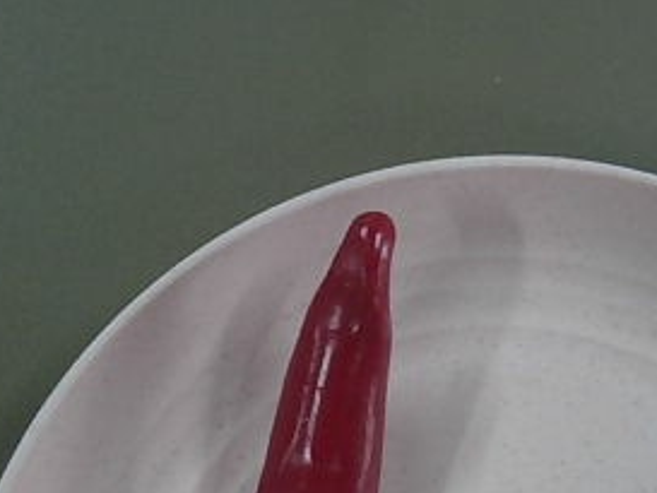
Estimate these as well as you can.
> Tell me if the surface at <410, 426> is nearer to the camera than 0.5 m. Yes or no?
yes
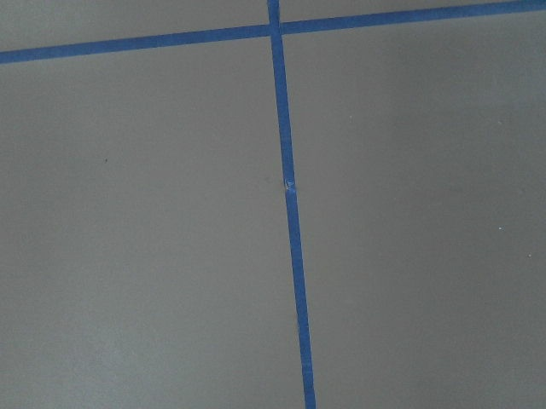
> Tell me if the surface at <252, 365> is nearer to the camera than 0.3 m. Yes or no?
no
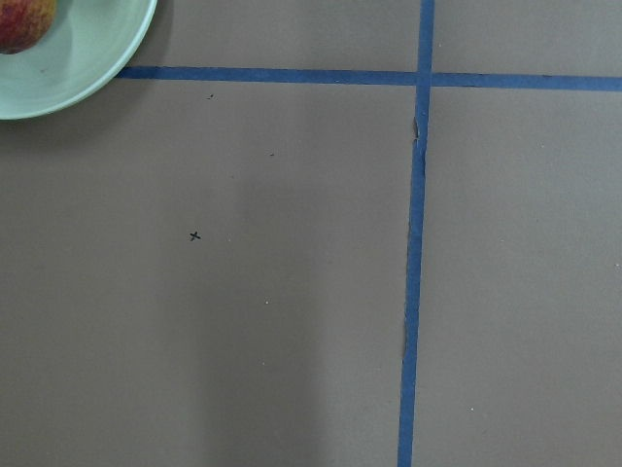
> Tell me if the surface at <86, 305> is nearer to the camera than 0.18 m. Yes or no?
no
